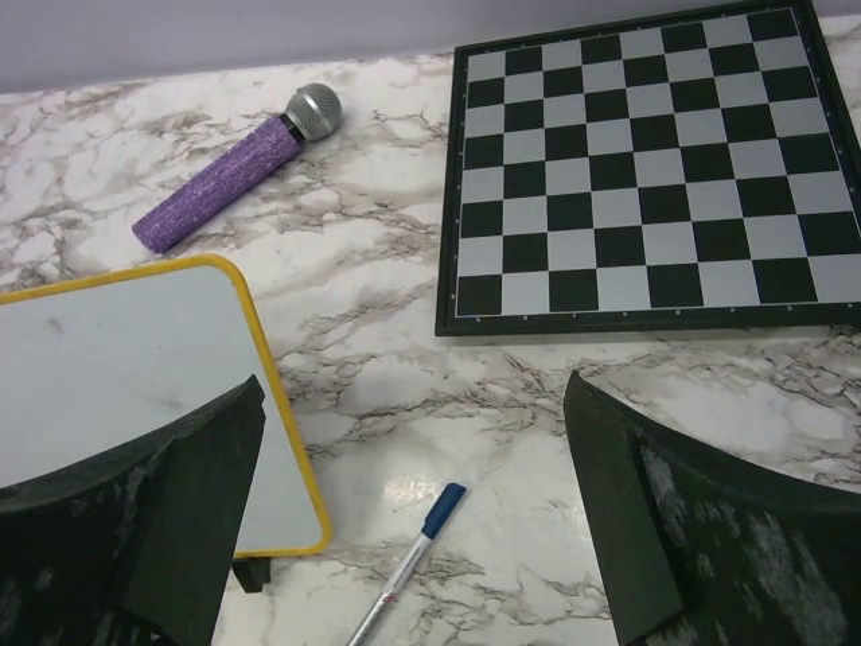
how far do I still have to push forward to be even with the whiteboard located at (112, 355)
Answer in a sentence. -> Along where the gripper points, the separation between its tips and the whiteboard is 4.5 in.
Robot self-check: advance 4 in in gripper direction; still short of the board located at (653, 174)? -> Yes
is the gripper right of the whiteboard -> Yes
